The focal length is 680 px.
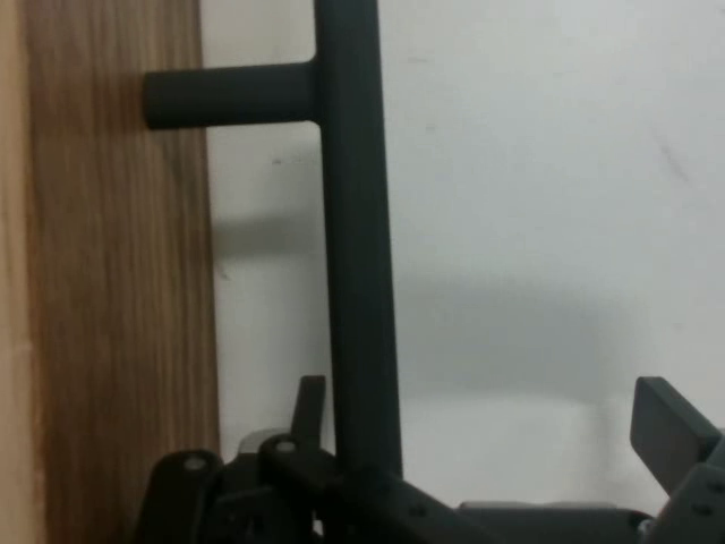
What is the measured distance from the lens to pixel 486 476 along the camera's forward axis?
0.221 meters

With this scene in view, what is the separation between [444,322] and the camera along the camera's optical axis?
0.742 feet

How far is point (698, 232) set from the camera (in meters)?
0.222

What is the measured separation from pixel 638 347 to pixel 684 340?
1.5cm

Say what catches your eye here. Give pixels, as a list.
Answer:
- bar (357, 227)

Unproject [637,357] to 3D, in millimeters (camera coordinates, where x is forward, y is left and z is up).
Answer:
(221, -88, -28)

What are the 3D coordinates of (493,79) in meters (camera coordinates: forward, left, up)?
(0.228, -0.043, 0.063)

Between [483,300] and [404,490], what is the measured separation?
0.407 feet

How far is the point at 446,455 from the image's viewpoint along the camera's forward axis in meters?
0.223

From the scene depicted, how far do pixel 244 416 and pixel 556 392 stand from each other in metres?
0.103

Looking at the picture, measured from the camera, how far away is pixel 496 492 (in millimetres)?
220

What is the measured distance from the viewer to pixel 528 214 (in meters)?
0.226

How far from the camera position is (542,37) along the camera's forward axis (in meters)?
0.228

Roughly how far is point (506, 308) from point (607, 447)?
0.053m

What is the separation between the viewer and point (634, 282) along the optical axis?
22.3 centimetres
